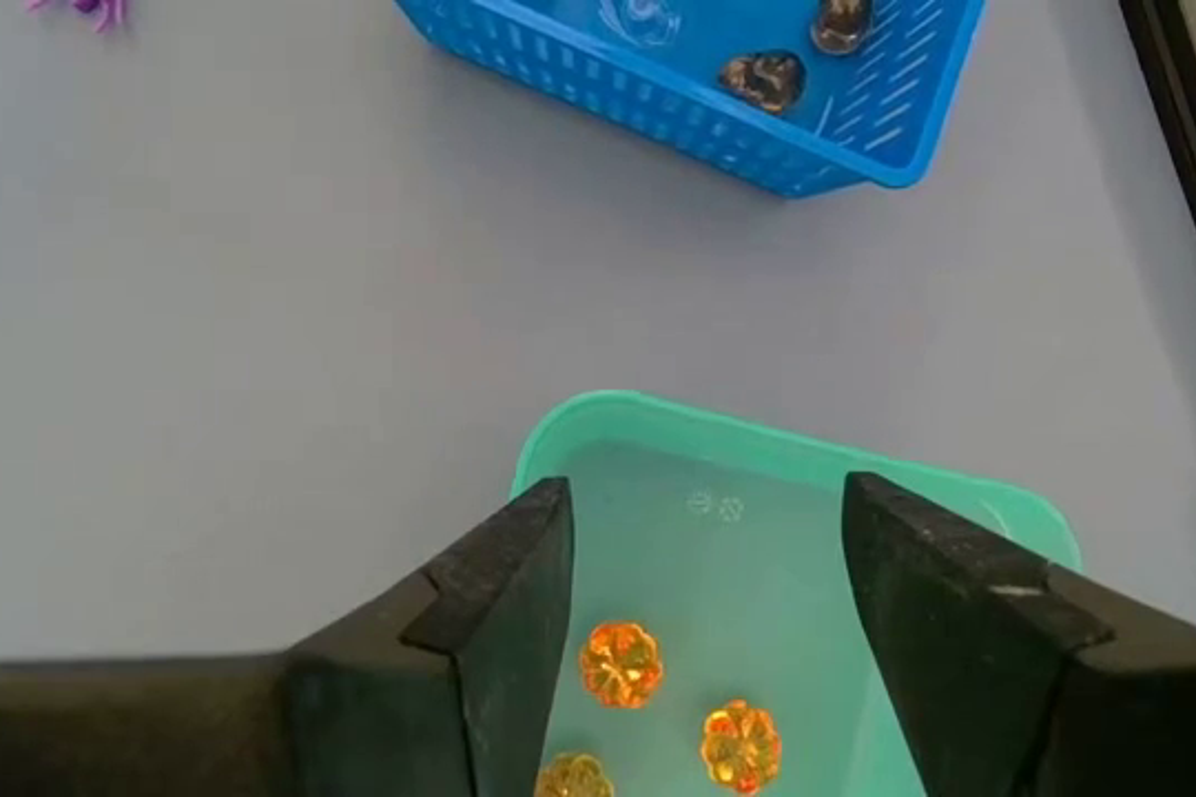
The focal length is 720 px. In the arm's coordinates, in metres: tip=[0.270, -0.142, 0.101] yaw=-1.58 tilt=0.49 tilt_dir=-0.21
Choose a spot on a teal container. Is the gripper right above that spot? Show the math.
Teal container: at (707, 490)
Going straight down, the gripper lands at: (636, 507)
Gap right in the image: about 0.021 m
Gap up in the image: about 0.005 m
Image right, in the arm's axes = (cos(yaw), sin(yaw)) = (cos(-1.58), sin(-1.58)) = (-0.009, -1.000)
Image up, in the arm's axes = (-sin(yaw), cos(yaw)) = (1.000, -0.009)
Move = gap right * image right + gap up * image up = 0.021 * (-0.009, -1.000) + 0.005 * (1.000, -0.009) = (0.005, -0.021) m
Target = tip + move = (0.270, -0.142) + (0.005, -0.021) = (0.275, -0.163) m
Distance to move = sqrt(0.005^2 + (-0.021)^2) = 0.022 m
Lined up (within 0.02 m)? 0.022 >= 0.02, so no
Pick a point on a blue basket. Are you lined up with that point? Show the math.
Blue basket: at (623, 56)
Going straight down, the gripper lands at: (636, 507)
Gap right in the image: about -0.010 m
Gap up in the image: about 0.104 m
Image right, in the arm's axes = (cos(yaw), sin(yaw)) = (cos(-1.58), sin(-1.58)) = (-0.009, -1.000)
Image up, in the arm's axes = (-sin(yaw), cos(yaw)) = (1.000, -0.009)
Move = gap right * image right + gap up * image up = -0.010 * (-0.009, -1.000) + 0.104 * (1.000, -0.009) = (0.104, 0.009) m
Target = tip + move = (0.270, -0.142) + (0.104, 0.009) = (0.374, -0.133) m
Distance to move = sqrt(0.104^2 + 0.009^2) = 0.104 m
Lined up (within 0.02 m)? 0.104 >= 0.02, so no
